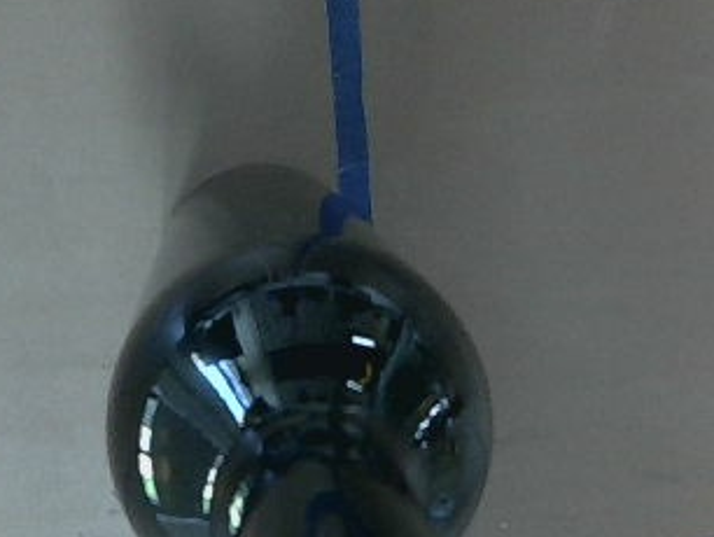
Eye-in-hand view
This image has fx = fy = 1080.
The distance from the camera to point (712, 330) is 374 millimetres.
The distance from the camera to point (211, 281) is 198 millimetres.
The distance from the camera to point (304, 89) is 339 millimetres.
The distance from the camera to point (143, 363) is 195 millimetres.
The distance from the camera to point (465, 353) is 209 millimetres.
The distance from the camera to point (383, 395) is 185 millimetres.
